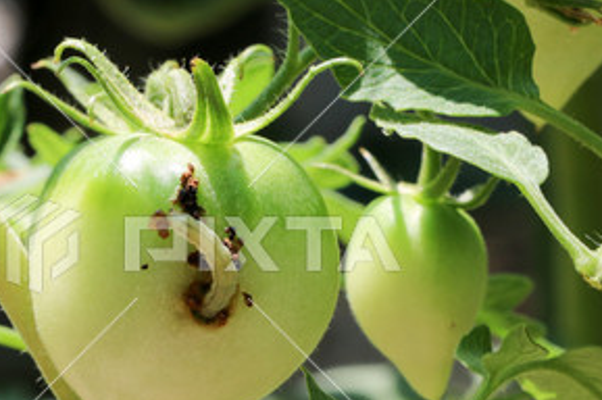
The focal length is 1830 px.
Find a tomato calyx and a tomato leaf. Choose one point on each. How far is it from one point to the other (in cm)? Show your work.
Tomato calyx: pixel (167, 96), depth ≈ 30.0 cm
Tomato leaf: pixel (471, 144), depth ≈ 29.7 cm
Gap in the image plane ≈ 5.0 cm
Depth gap = 30.0 − 29.7 = 0.3 cm
Total distance = √(gap in the image plane² + depth gap²) = √(5.0² + 0.3²) = 5.0 cm
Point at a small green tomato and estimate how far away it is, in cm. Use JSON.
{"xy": [184, 276], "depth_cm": 28.2}
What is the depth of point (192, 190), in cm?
27.9
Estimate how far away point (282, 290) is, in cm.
28.3
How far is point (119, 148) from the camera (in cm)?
28.5
